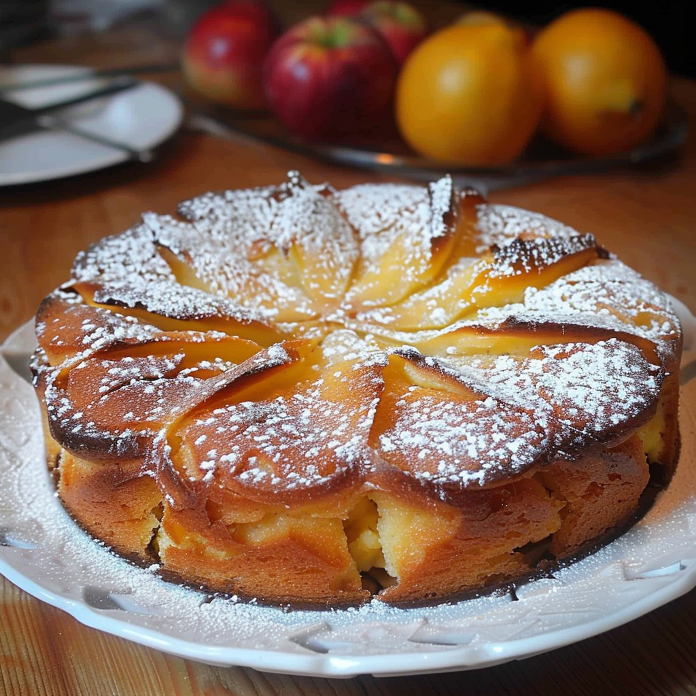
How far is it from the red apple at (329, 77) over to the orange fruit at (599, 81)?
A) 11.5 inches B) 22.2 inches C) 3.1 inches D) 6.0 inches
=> D) 6.0 inches
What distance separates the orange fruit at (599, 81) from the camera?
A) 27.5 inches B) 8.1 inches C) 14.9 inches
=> A) 27.5 inches
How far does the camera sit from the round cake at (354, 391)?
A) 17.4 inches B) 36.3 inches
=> A) 17.4 inches
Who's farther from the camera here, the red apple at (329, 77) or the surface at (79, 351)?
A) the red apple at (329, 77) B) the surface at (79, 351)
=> A) the red apple at (329, 77)
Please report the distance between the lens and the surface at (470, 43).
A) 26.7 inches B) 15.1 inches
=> A) 26.7 inches
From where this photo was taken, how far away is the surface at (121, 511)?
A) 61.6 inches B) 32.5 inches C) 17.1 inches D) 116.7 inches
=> C) 17.1 inches
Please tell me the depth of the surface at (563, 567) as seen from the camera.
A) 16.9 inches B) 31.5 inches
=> A) 16.9 inches
